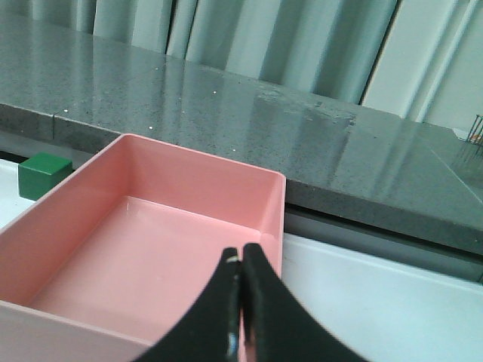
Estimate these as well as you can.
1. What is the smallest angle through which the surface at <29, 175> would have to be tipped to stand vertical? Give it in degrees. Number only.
2
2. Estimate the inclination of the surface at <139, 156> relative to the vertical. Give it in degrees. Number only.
1
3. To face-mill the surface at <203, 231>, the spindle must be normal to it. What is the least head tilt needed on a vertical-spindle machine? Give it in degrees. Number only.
1
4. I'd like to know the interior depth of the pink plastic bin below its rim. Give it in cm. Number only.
9.5
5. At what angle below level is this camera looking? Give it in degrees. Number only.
28
